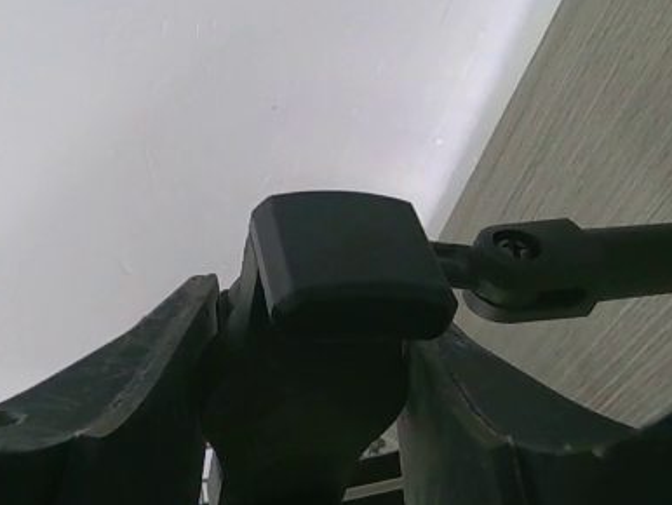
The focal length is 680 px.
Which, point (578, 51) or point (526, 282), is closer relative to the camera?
point (526, 282)

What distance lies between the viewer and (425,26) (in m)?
0.386

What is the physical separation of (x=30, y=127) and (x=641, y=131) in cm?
31.8

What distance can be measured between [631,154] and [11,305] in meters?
0.432

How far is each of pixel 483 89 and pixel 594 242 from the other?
0.316 meters

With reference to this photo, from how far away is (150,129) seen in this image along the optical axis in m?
0.398

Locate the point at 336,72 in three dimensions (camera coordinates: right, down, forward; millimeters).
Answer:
(0, -106, 398)

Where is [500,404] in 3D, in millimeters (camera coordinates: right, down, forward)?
(20, 18, 83)

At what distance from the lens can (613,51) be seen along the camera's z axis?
0.324 meters

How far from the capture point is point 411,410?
0.407 feet

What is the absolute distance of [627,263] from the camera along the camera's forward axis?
0.477ft

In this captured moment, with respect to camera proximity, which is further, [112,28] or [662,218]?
[112,28]

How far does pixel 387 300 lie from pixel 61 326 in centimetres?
50.0

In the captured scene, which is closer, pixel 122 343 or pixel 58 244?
pixel 122 343

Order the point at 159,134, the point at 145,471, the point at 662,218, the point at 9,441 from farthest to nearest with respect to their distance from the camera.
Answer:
the point at 159,134 > the point at 662,218 > the point at 145,471 > the point at 9,441

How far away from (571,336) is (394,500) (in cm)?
13.9

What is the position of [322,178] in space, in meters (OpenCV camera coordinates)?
(-0.009, -0.052, 0.474)

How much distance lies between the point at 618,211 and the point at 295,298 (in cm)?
26.8

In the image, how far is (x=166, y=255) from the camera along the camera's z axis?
501mm

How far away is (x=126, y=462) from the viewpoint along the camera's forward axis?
0.080 meters

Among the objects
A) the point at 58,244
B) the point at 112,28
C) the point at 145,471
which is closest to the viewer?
the point at 145,471

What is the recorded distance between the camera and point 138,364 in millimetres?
96

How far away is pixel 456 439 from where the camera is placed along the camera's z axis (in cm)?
8.6
